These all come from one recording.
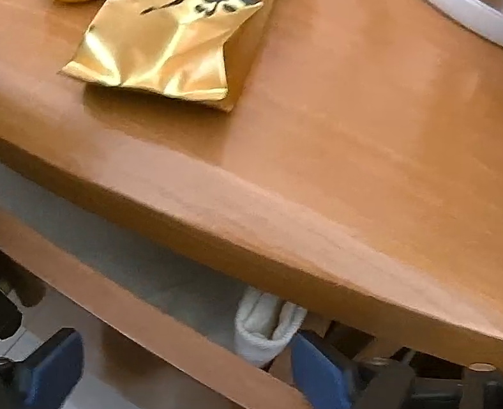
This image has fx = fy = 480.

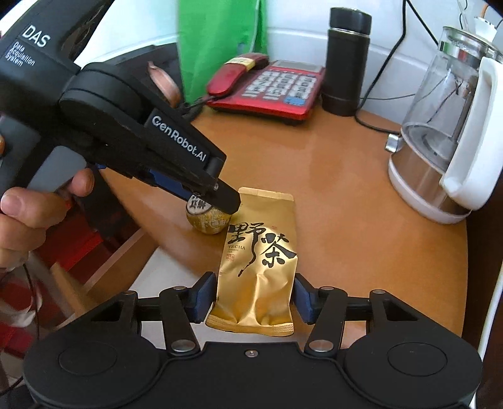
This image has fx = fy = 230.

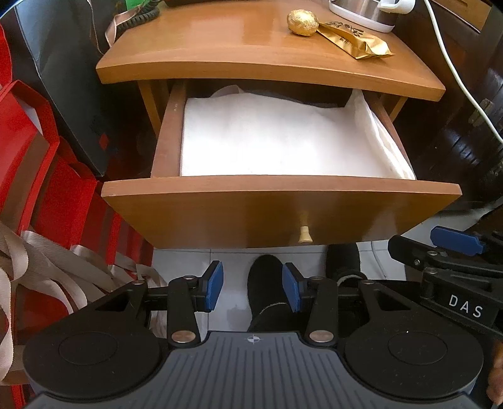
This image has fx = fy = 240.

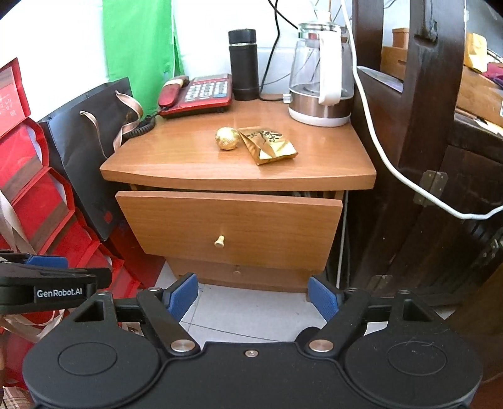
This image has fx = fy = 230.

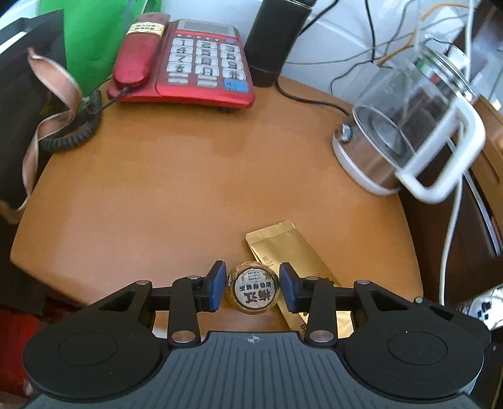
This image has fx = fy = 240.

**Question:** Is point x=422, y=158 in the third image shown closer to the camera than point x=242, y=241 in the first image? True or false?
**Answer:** False

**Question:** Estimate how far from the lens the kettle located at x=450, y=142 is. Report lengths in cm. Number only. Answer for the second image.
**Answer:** 18.3

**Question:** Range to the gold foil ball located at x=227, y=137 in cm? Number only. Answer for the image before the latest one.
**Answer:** 33.9

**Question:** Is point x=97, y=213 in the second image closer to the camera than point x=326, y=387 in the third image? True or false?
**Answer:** False

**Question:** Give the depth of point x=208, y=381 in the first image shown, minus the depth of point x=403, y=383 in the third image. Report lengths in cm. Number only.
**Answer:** 7.6

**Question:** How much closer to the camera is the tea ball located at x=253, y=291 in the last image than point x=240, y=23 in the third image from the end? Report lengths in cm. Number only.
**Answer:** 8.9

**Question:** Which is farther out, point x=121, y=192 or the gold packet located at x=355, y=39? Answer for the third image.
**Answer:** gold packet located at x=355, y=39

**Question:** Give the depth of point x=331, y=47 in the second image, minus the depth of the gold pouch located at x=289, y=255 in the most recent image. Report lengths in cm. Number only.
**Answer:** 9.4

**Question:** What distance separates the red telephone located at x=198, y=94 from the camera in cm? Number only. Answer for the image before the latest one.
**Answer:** 49.1

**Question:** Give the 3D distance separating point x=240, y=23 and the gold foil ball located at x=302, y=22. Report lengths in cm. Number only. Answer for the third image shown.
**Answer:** 8.4

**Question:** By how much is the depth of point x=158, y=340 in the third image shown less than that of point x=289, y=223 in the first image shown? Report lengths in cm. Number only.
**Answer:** 8.8

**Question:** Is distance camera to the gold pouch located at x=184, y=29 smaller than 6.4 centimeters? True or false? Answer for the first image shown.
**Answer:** False

